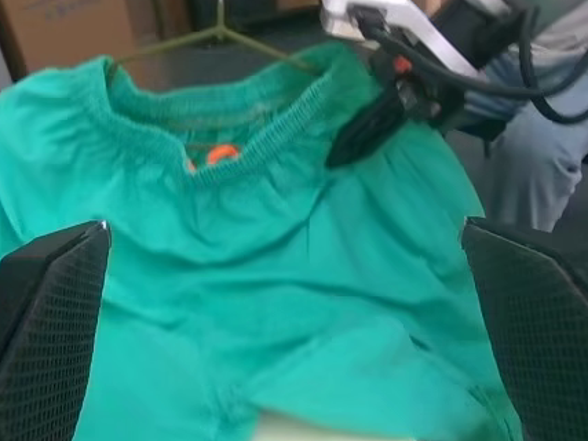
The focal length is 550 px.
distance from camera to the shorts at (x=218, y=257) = 13.9in.
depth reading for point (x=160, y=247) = 13.8in.
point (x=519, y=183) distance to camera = 40.5in.
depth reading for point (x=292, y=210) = 14.4in.
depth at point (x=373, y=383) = 12.2in.
